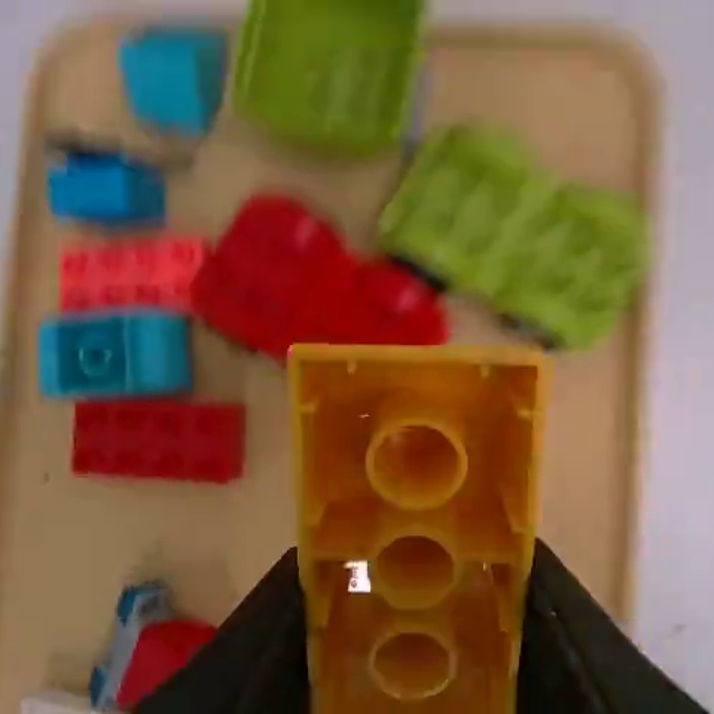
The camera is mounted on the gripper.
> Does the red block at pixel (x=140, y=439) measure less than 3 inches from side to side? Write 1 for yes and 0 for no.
1
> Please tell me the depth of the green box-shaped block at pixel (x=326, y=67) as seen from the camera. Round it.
8 inches
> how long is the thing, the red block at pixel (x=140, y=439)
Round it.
3 inches
